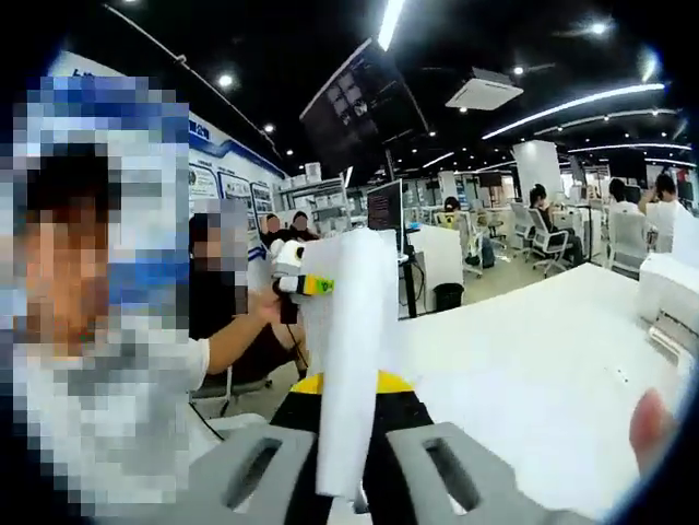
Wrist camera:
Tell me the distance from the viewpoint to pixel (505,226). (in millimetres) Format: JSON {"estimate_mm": 3799}
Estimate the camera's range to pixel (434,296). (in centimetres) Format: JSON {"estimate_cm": 207.4}
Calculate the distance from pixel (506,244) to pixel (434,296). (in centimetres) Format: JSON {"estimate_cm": 288.7}
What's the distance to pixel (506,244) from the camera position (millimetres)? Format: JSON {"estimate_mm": 3743}
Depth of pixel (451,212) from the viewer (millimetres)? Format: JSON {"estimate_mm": 2337}
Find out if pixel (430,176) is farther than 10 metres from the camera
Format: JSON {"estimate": false}
